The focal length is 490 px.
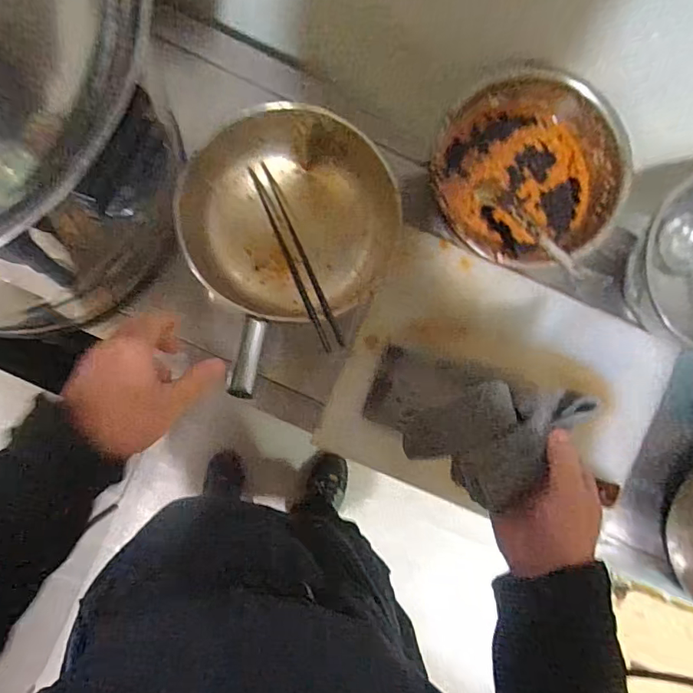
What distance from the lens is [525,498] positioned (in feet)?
1.43

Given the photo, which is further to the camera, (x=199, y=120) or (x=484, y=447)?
(x=199, y=120)

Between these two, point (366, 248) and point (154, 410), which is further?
point (366, 248)

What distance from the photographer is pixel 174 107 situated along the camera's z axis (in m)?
0.63

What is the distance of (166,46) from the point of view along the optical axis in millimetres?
597

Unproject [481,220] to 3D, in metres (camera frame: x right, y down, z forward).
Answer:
(0.149, -0.139, 0.610)

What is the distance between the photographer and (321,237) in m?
0.62

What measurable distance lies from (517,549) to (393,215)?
37.6 centimetres

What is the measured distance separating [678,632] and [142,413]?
6.479ft

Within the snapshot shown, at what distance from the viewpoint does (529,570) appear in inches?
16.74

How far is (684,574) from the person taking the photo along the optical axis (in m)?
0.62

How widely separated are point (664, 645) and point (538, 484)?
174.2cm

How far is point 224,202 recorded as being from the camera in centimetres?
59.4

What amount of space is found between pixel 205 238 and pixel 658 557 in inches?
26.80

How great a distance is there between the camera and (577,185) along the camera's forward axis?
63.2 centimetres

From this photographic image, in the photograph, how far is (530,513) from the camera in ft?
1.42

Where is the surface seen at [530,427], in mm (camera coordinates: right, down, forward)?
(156, 72, 446)

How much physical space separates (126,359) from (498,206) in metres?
0.45

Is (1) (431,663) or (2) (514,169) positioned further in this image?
(1) (431,663)

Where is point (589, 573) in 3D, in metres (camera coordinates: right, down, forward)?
(0.198, 0.188, 0.415)

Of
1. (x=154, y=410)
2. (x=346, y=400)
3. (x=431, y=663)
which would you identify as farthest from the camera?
(x=431, y=663)

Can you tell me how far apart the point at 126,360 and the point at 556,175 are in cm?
52.9

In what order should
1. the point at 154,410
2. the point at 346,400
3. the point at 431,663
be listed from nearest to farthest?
the point at 154,410, the point at 346,400, the point at 431,663
